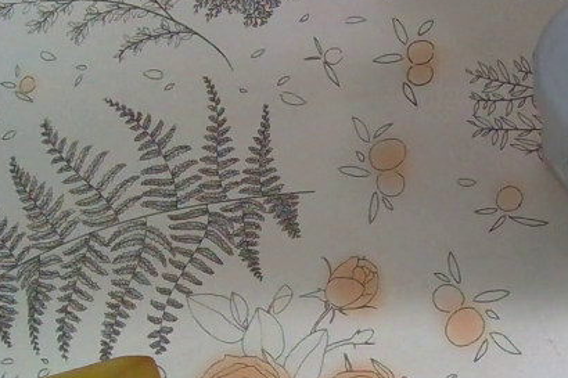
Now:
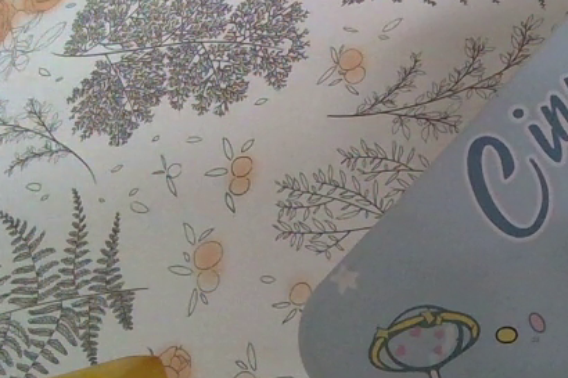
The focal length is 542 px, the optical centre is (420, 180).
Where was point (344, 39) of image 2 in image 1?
out of view
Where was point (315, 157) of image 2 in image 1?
[514, 42]
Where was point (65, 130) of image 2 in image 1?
[185, 8]
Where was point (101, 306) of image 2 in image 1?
[258, 211]
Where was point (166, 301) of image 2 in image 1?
[340, 205]
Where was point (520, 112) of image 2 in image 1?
out of view
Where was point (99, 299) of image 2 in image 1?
[254, 203]
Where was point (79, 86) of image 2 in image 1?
out of view
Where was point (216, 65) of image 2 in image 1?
out of view
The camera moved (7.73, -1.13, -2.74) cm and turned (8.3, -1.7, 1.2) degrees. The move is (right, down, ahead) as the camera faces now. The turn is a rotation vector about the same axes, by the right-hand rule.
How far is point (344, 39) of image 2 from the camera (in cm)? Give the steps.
Same point in image 1: out of view, so can't triangulate
Depth by eye ≈ 22.5 cm
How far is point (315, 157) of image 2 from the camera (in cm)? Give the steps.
Same point in image 1: (514, 42)
Lens distortion: small
With the camera's turn undone = (514, 42) rotated by (-8.3, 1.7, -1.2) degrees = (526, 121)
Shift in x = 526 − 315 = 211 px
Pixels from centre = 526 − 420 = 106 px
Depth = (focal length × move right − pixels from centre × move ahead) / shift = (542 × 7.73 − 106 × (-2.74)) / 211 = (4189.66 − (-290.44)) / 211 = 4480.1 / 211 = 21.2 cm
